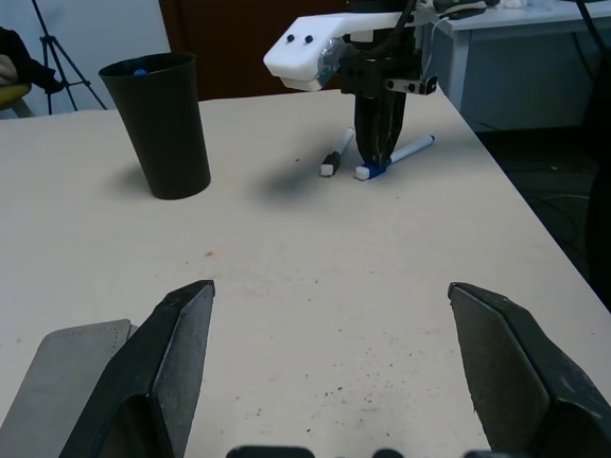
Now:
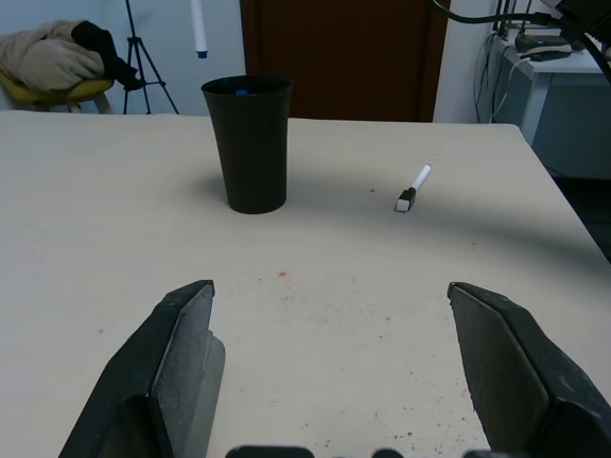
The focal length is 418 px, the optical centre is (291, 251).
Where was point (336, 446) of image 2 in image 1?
[269, 411]
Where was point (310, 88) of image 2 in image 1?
[241, 71]
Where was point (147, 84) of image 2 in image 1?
[70, 85]
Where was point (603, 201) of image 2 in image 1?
[534, 149]
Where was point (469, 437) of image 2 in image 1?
[396, 380]
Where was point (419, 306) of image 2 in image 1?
[346, 265]
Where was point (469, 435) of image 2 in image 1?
[396, 378]
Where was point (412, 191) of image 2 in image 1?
[335, 155]
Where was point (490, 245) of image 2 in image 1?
[412, 197]
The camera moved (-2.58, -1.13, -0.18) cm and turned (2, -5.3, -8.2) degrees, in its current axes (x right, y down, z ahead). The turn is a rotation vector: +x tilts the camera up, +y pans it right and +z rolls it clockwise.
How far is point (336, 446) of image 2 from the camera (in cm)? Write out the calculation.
In image 1: (269, 411)
Lens distortion: small
Without the rotation = (269, 411) rotated by (-2, 5.3, 8.2) degrees = (284, 425)
Shift in x = 284 - 336 = -52 px
Pixels from centre = 284 - 291 = -7 px
Depth = (focal length × move right - pixels from centre × move ahead) / shift = (418 × (-2.58) - (-7) × (-0.18)) / (-52) = (-1078.44 - 1.26) / (-52) = -1079.7 / (-52) = 20.8 cm
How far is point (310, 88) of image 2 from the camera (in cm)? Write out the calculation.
In image 1: (241, 71)
Lens distortion: small
Without the rotation = (241, 71) rotated by (-2, 5.3, 8.2) degrees = (305, 86)
Shift in x = 305 - 310 = -5 px, too small to triangulate
Depth by eye ≈ 200.3 cm
